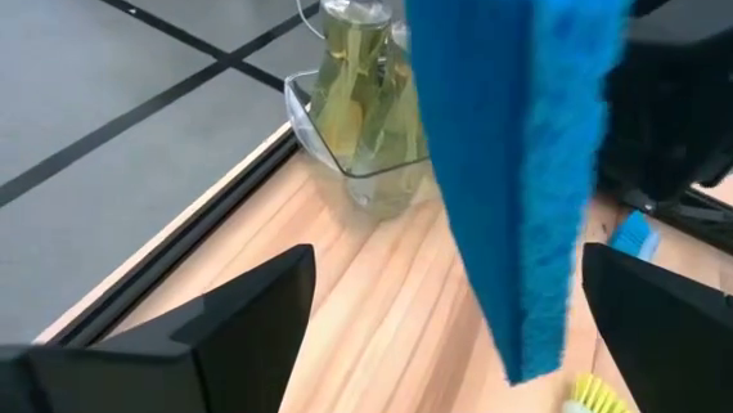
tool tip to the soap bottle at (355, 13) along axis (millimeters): 275
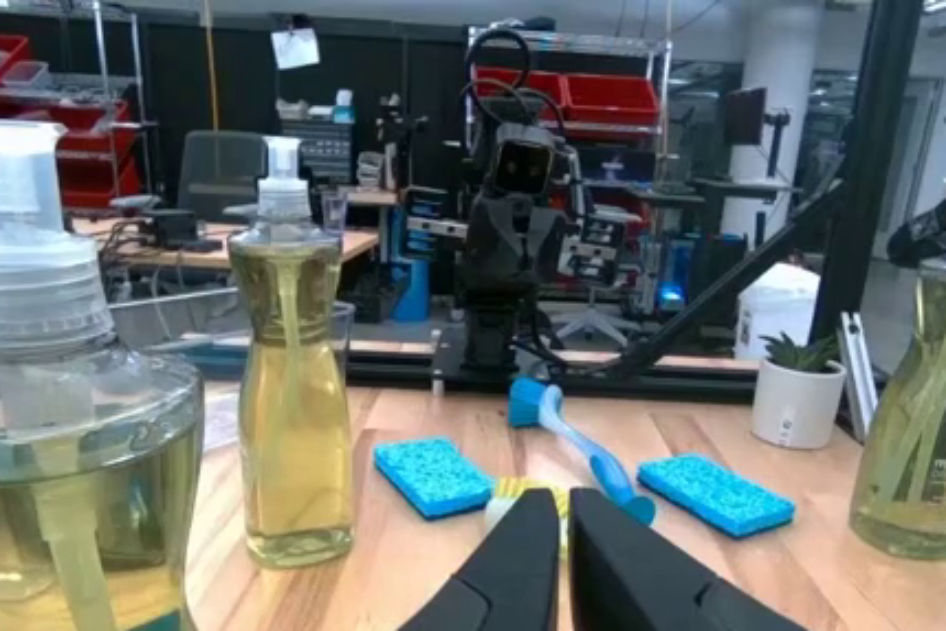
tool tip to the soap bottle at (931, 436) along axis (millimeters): 332
